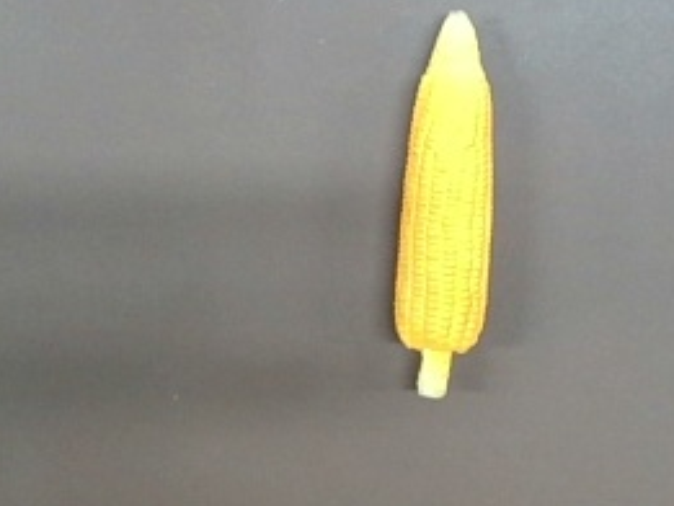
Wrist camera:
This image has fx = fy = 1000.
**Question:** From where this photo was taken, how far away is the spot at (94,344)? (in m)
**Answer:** It's 0.606 m away.

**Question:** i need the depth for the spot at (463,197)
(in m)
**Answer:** Looks like 0.523 m.

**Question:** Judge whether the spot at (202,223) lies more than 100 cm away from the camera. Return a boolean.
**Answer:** False

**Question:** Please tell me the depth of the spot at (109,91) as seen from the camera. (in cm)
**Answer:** 57.6 cm, roughly.

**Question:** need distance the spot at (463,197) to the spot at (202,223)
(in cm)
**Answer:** roughly 15.6 cm

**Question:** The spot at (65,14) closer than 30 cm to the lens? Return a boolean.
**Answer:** False

